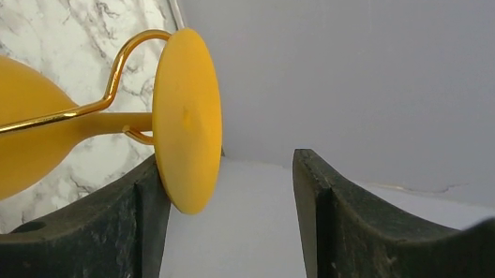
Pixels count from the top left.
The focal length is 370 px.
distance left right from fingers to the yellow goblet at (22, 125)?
left by 69 millimetres
